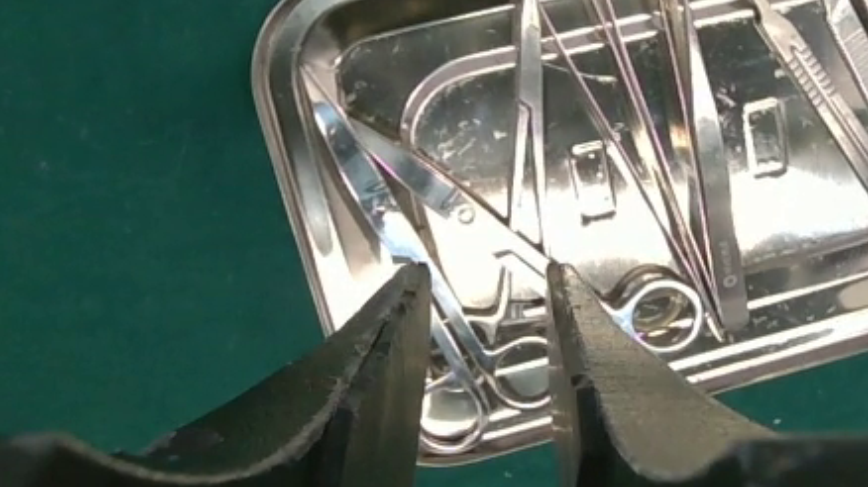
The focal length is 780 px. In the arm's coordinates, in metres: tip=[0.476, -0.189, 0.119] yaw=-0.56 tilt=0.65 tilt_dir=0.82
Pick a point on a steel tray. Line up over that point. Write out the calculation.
Steel tray: at (407, 34)
Going straight down, the gripper lands at: (456, 158)
Gap right in the image ≈ -0.014 m
Gap up in the image ≈ 0.040 m
Image right, in the arm's axes = (cos(yaw), sin(yaw)) = (cos(-0.56), sin(-0.56)) = (0.847, -0.531)
Image up, in the arm's axes = (-sin(yaw), cos(yaw)) = (0.531, 0.847)
Move = gap right × image right + gap up × image up = -0.014 × (0.847, -0.531) + 0.040 × (0.531, 0.847) = (0.009, 0.041) m
Target = tip + move = (0.476, -0.189) + (0.009, 0.041) = (0.485, -0.148) m
Length of the move = √(0.009² + 0.041²) = 0.042 m
Lined up already (within 0.02 m)? 0.042 ≥ 0.02, so no
